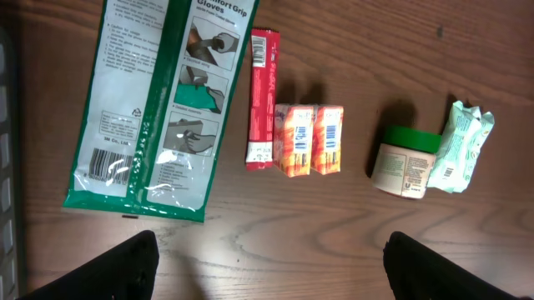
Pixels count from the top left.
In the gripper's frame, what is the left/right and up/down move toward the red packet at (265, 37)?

0.1 inches left / 2.1 inches up

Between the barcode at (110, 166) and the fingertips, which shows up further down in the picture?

the fingertips

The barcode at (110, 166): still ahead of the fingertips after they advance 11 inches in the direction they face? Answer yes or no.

no

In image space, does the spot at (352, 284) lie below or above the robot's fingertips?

below

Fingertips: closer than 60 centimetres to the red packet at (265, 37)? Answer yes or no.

yes

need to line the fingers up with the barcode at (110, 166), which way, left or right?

left

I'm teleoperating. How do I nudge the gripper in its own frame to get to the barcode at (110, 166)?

6.1 inches left / 2.3 inches down / 6.3 inches forward

